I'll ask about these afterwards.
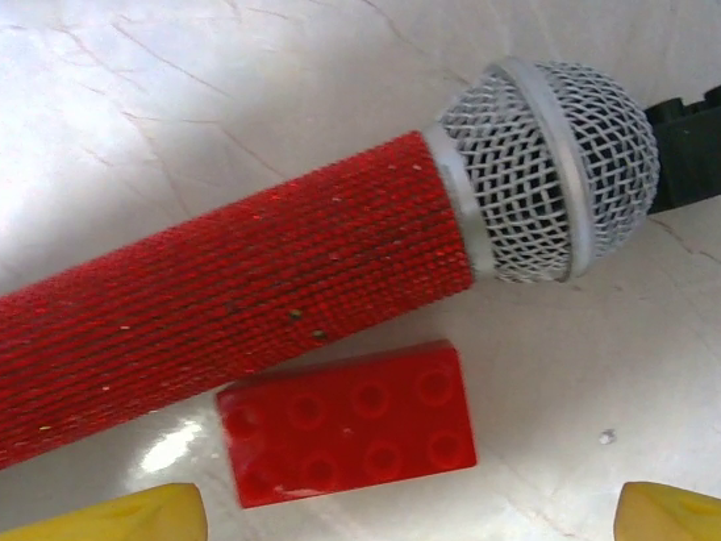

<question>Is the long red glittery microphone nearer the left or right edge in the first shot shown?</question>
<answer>left</answer>
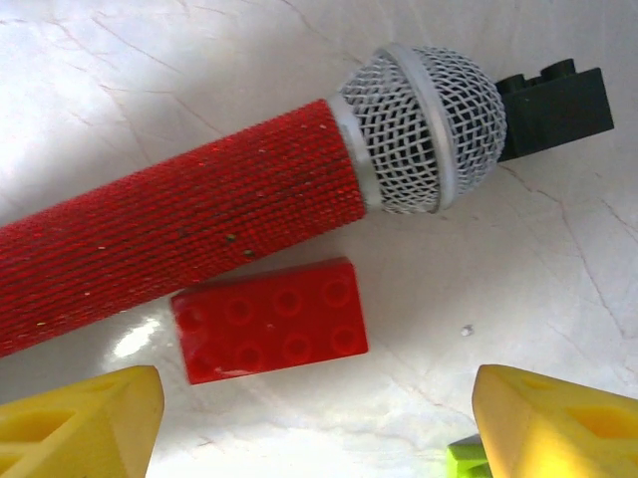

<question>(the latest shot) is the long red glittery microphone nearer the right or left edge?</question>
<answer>left</answer>
